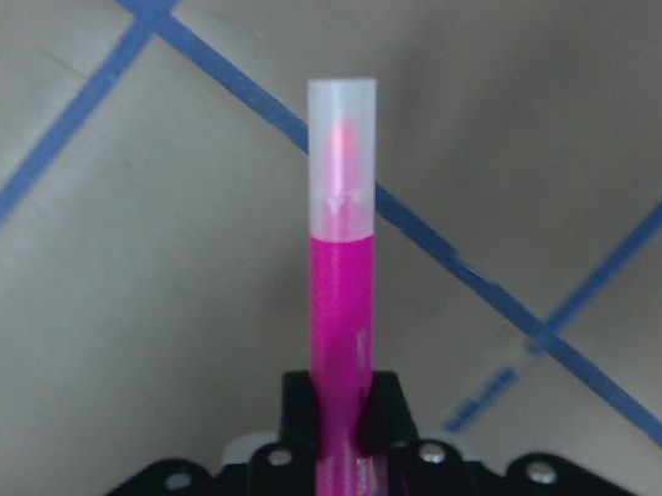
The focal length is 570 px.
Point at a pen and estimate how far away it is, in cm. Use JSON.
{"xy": [342, 106], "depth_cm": 14.7}
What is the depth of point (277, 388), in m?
0.28
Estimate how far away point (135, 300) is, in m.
0.27
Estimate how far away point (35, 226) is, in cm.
25.8
